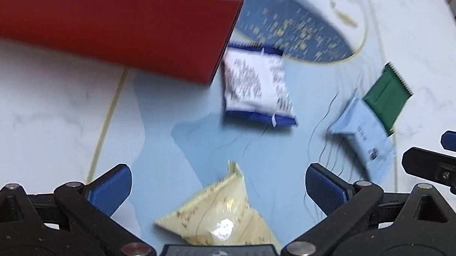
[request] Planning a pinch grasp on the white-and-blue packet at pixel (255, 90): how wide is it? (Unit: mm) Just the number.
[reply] 55
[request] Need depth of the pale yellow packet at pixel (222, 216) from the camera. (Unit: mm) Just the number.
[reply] 163
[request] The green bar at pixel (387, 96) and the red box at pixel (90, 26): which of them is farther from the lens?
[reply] green bar
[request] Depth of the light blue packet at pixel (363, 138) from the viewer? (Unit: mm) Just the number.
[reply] 233
